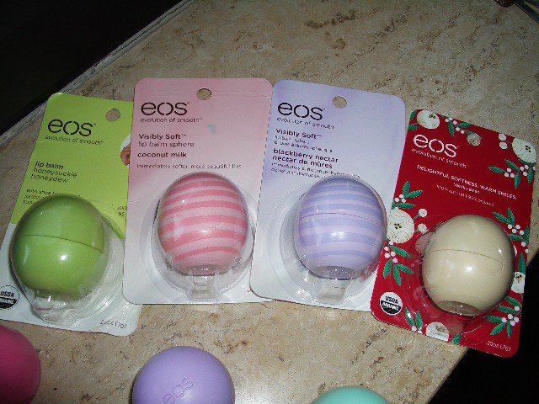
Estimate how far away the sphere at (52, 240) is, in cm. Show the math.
Edge pixels: (58, 194), (58, 298)
Actual size ~ 4.5 cm
Size in pixels = 298 - 194 = 104 px
Focal length ~ 550 px
Depth = focal length * actual size / size in pixels = 550 * 4.5 / 104 = 23.8 cm
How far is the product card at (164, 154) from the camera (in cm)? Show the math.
Edge pixels: (201, 78), (186, 303)
Actual size ~ 10.5 cm
Size in pixels = sqrt((201 - 186)**2 + (303 - 78)**2) = 225 px
Depth = focal length * actual size / size in pixels = 550 * 10.5 / 225 = 25.7 cm
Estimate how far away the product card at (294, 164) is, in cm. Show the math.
Edge pixels: (343, 88), (312, 306)
Actual size ~ 10.4 cm
Size in pixels = sqrt((343 - 312)**2 + (306 - 88)**2) = 220 px
Depth = focal length * actual size / size in pixels = 550 * 10.4 / 220 = 26.0 cm
